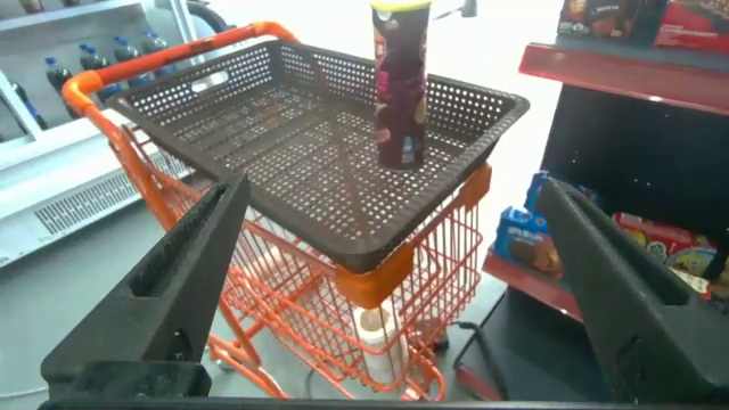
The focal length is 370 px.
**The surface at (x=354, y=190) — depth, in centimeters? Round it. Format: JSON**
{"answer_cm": 50}

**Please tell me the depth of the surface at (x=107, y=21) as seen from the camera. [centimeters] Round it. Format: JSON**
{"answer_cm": 129}

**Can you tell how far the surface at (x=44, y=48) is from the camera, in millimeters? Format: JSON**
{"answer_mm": 1193}

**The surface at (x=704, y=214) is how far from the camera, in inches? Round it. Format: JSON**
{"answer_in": 25}

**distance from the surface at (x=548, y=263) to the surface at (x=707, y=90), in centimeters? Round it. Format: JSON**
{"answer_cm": 37}

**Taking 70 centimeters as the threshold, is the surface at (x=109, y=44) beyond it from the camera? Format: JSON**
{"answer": true}

